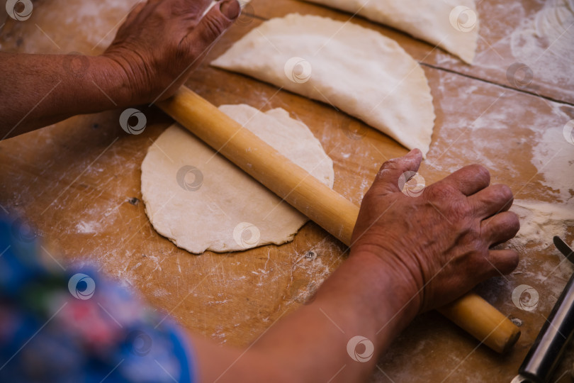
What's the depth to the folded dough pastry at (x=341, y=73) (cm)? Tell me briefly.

Close to 50.8 centimetres.

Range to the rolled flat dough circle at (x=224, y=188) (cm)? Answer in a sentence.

I'd estimate 46.3 centimetres.

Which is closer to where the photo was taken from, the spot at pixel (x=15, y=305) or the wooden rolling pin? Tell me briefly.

The spot at pixel (x=15, y=305), by the look of it.

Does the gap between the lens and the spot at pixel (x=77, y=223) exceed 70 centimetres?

nope

